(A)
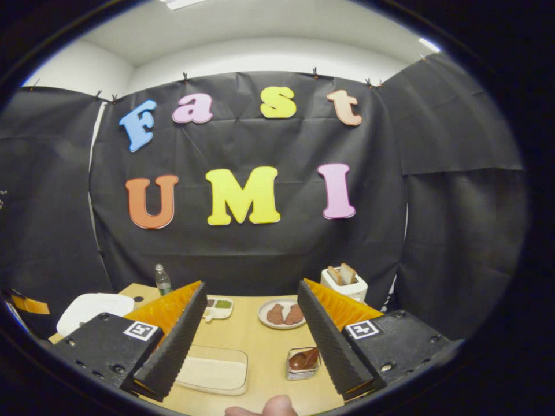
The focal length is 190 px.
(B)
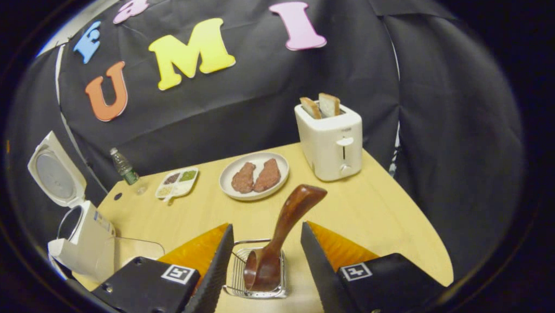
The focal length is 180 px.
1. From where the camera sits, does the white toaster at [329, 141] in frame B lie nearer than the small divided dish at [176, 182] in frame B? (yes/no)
Yes
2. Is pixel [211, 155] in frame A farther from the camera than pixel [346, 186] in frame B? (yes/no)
Yes
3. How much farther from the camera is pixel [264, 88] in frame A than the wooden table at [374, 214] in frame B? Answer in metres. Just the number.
0.605
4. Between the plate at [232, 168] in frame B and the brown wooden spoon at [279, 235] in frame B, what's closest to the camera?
brown wooden spoon
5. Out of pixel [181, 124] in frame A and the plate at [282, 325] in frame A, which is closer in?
plate at [282, 325] in frame A
